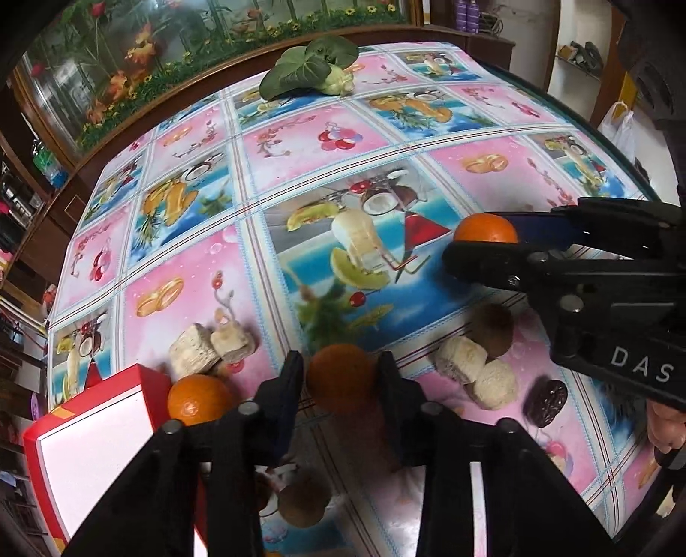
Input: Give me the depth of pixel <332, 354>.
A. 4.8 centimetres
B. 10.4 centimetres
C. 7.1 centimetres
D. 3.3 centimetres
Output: B
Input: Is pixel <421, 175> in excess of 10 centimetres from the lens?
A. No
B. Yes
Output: B
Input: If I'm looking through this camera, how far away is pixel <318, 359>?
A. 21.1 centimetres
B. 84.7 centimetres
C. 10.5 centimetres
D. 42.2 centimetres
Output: C
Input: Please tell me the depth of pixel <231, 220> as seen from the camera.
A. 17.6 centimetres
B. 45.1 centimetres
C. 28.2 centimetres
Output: A
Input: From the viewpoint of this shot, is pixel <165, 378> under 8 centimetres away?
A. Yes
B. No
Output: B
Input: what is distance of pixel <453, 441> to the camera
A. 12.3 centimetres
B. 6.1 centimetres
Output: B
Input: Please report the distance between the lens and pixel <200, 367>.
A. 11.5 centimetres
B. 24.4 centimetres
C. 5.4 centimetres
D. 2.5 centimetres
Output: A
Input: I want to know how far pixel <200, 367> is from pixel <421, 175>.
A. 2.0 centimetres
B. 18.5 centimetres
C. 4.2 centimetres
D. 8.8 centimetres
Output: B
